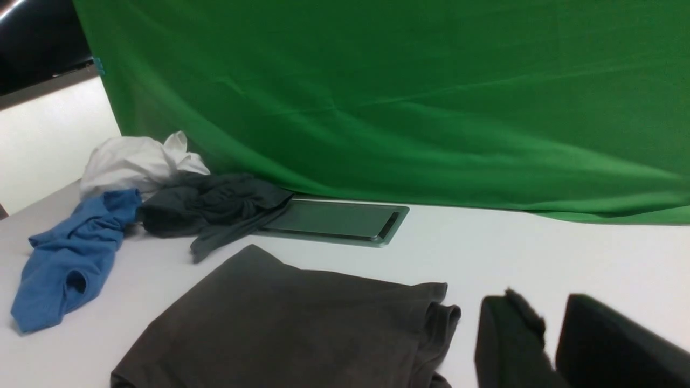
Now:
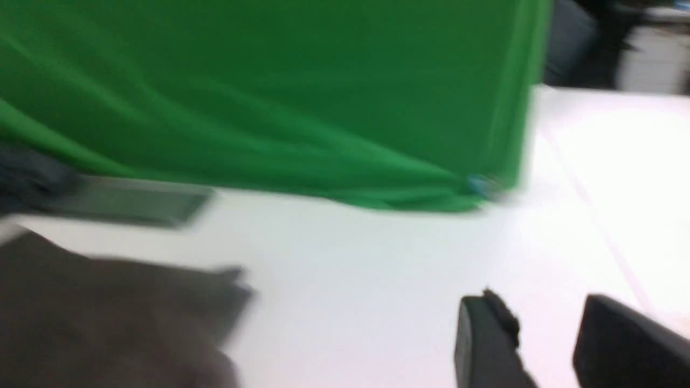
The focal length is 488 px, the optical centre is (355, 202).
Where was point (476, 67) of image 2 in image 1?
out of view
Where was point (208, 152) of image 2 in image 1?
[401, 170]
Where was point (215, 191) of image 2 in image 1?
[408, 207]
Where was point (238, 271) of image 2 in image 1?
[440, 287]
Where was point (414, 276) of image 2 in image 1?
[640, 298]
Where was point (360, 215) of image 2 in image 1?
[564, 228]
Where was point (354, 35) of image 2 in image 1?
[553, 36]
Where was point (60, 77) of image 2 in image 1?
[274, 113]
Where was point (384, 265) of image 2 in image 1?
[600, 285]
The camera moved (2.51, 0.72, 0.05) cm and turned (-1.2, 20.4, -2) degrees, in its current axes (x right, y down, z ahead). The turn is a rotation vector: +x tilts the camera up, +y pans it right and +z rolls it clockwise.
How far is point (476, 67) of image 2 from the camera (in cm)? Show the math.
In image 1: out of view, so can't triangulate
Depth ≈ 63.1 cm
